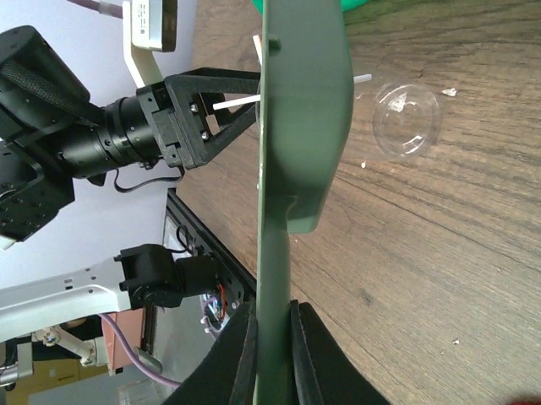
<question>the surface at (220, 205) further from lens than the surface at (398, 125)</question>
<answer>yes</answer>
<question>At what distance from the camera does the surface at (101, 176) appear? Answer in centimetres.</question>
<answer>32.5 cm</answer>
<question>what depth is the surface at (505, 375) at
Answer in centimetres.</question>
<answer>20.8 cm</answer>
<question>Give the depth of the surface at (484, 364) relative to the camera. Answer in centimetres.</question>
<answer>21.8 cm</answer>
<question>The surface at (106, 207) is how far from the camera? Answer in centimetres.</question>
<answer>72.4 cm</answer>
<question>What's the range from the camera to the surface at (475, 218)? Answer in centimetres.</question>
<answer>22.1 cm</answer>
<question>What's the spatial distance between the surface at (220, 205) and the surface at (505, 375)? Answer in centimetres.</question>
<answer>42.6 cm</answer>
<question>How much is the distance from the surface at (106, 207) to the surface at (475, 218)? Answer in centimetres.</question>
<answer>70.7 cm</answer>
